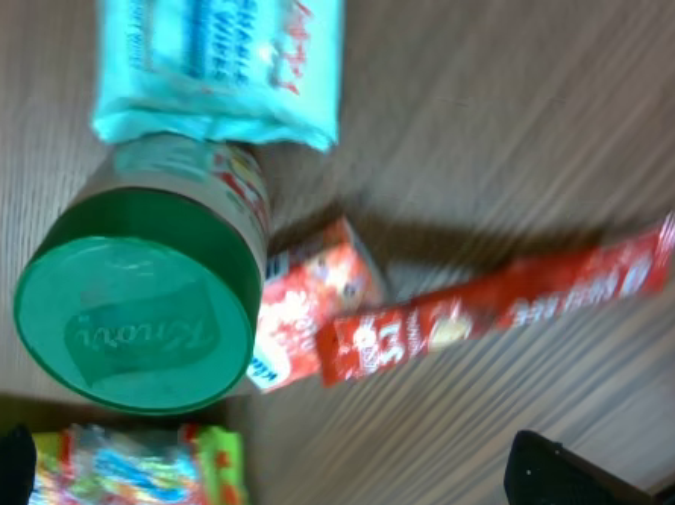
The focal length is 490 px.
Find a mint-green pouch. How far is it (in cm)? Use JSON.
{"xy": [222, 67], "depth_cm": 14.0}
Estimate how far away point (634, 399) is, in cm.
25.8
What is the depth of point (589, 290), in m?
0.194
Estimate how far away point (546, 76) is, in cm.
16.7
